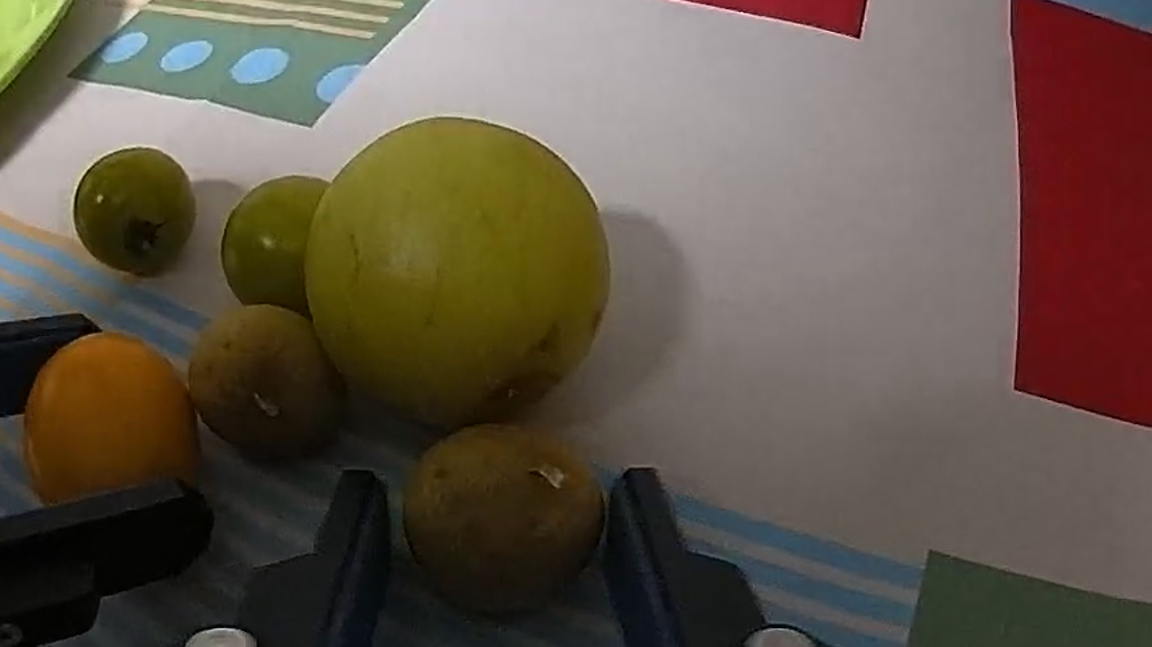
Give your best guess for how wide the large yellow-green fruit at column 458, row 259 is. [cm]
=> 4.7 centimetres
Given the orange at column 110, row 415 and the green fruit at column 132, row 211, return the one closer to the camera.
=> the orange
Depth of the large yellow-green fruit at column 458, row 259 from the viewer? [cm]
=> 11.5 centimetres
